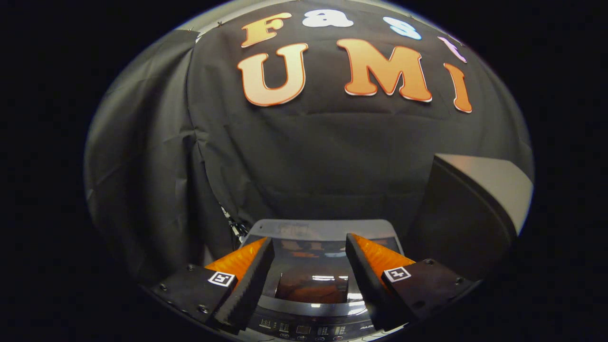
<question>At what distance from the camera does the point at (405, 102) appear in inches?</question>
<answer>17.9</answer>
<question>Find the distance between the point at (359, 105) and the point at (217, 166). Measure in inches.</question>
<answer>28.5</answer>
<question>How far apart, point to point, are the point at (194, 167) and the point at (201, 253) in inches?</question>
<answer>21.1</answer>
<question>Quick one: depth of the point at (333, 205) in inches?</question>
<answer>28.9</answer>
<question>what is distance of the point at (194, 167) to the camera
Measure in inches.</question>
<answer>23.6</answer>
